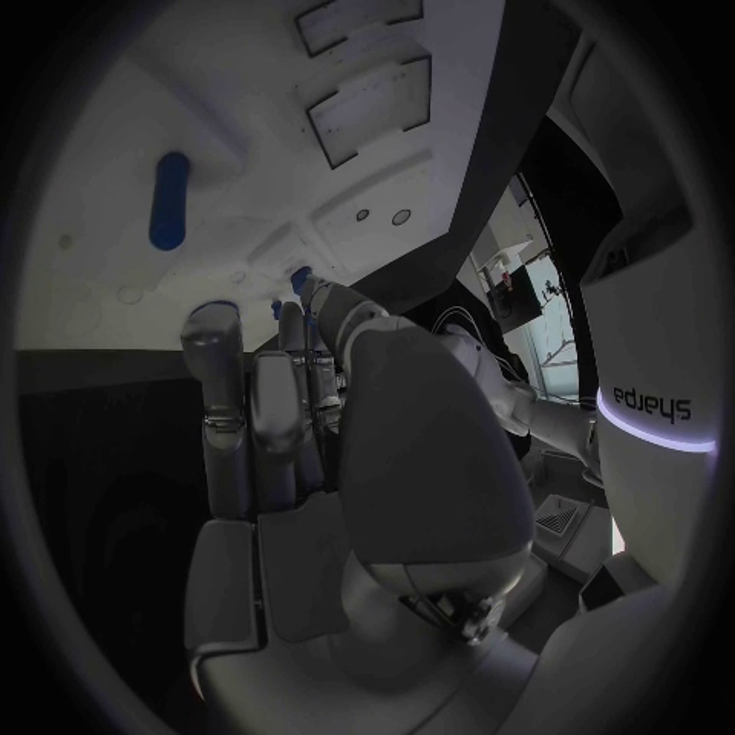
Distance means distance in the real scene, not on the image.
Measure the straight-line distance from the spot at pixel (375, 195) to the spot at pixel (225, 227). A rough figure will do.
123 mm
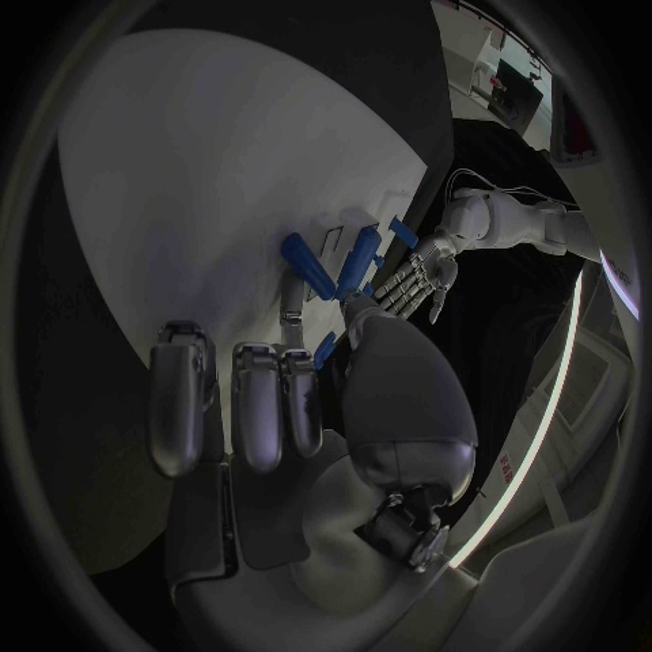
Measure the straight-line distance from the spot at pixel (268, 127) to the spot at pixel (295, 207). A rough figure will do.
46 mm
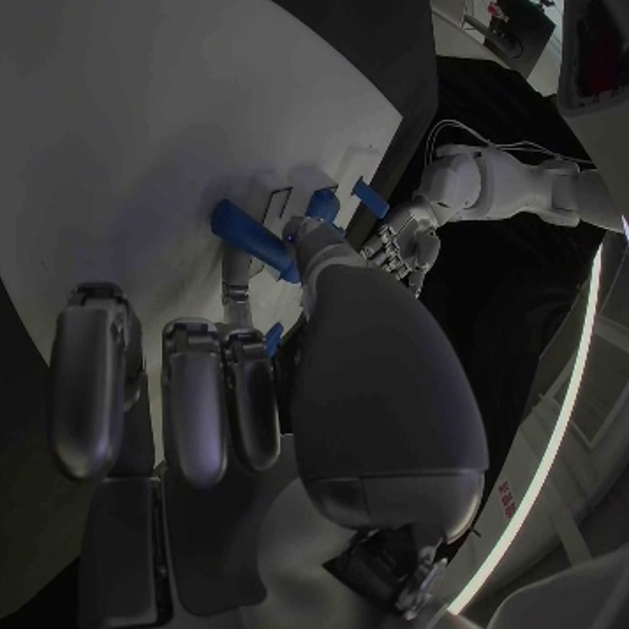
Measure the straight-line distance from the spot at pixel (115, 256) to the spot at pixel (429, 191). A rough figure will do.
416 mm
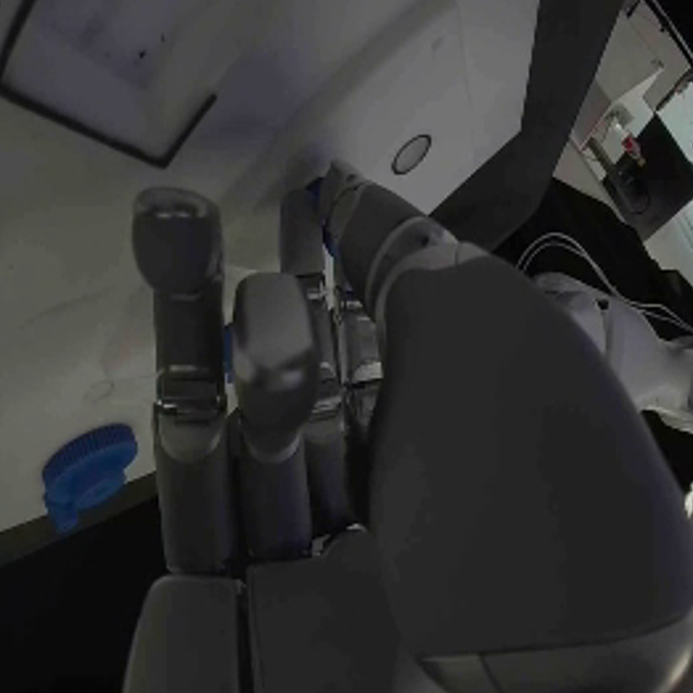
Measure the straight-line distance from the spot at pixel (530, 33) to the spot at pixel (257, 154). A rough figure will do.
134 mm
